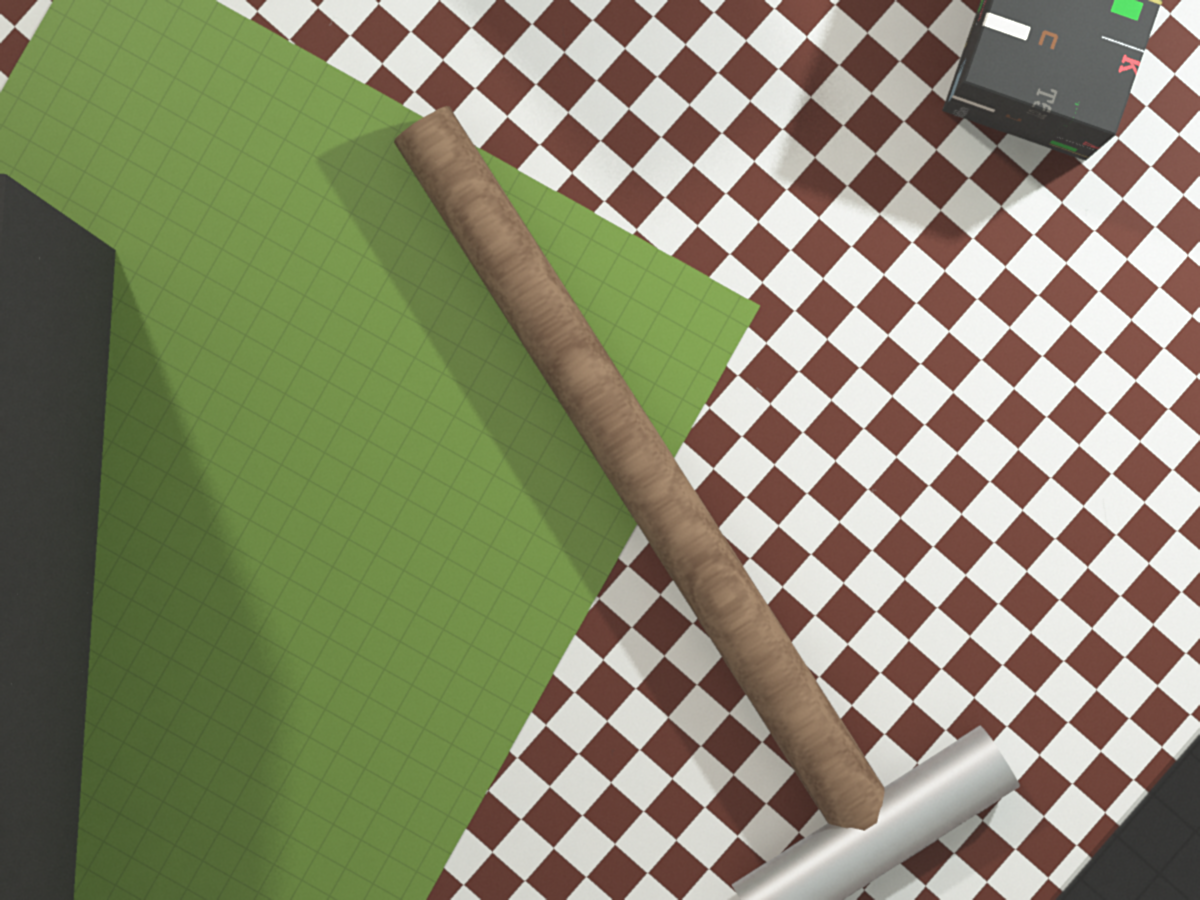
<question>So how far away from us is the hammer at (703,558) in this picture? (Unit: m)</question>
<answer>approx. 1.150 meters</answer>
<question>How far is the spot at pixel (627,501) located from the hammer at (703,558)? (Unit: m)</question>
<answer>approx. 0.036 meters</answer>
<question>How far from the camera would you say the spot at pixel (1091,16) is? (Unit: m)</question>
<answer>approx. 1.116 meters</answer>
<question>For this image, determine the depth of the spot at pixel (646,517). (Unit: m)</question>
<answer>approx. 1.154 meters</answer>
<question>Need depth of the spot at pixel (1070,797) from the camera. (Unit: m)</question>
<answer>approx. 1.172 meters</answer>
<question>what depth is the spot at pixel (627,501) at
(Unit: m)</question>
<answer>approx. 1.157 meters</answer>
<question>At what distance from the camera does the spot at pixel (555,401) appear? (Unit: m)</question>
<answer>approx. 1.178 meters</answer>
